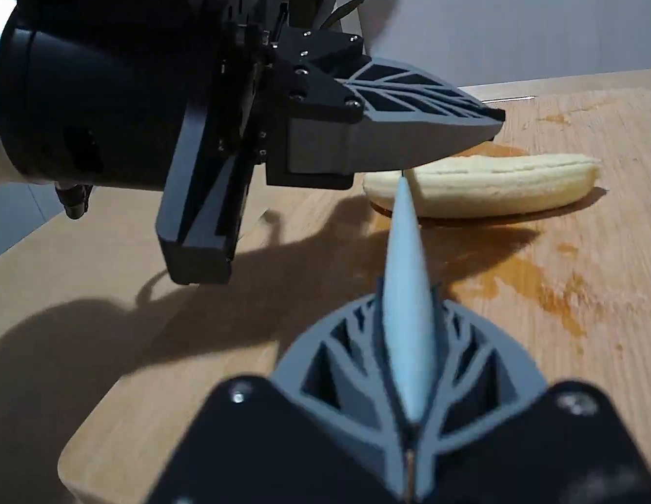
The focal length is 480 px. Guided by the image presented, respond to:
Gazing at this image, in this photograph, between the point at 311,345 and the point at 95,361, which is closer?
the point at 311,345

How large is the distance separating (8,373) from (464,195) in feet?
0.809

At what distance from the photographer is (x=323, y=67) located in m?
0.168

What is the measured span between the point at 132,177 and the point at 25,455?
0.130 meters

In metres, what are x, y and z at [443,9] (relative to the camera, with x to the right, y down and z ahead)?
(0.372, -0.788, 1.423)

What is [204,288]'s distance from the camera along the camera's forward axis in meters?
0.241

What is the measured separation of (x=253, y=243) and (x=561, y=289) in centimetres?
16.0

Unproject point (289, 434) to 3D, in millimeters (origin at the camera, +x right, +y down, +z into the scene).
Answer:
(-6, 27, 75)

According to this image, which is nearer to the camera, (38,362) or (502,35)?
(38,362)

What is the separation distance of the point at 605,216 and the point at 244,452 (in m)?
0.196

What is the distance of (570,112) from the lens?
12.36 inches

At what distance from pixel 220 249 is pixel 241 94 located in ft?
0.189

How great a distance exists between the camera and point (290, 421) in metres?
0.077

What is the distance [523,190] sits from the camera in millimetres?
209

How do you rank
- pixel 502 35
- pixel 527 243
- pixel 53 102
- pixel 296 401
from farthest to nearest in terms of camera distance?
1. pixel 502 35
2. pixel 527 243
3. pixel 53 102
4. pixel 296 401

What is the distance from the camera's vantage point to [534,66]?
142.2cm

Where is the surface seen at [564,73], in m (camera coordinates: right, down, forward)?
(0.782, -0.575, 1.398)

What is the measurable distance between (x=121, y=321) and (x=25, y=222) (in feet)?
8.016

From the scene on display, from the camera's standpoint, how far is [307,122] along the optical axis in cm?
15.3

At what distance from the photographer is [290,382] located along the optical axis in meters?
0.087

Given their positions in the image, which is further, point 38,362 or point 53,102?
point 38,362

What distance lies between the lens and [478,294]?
18.5 centimetres

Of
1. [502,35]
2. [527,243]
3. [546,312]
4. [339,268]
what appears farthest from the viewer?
[502,35]
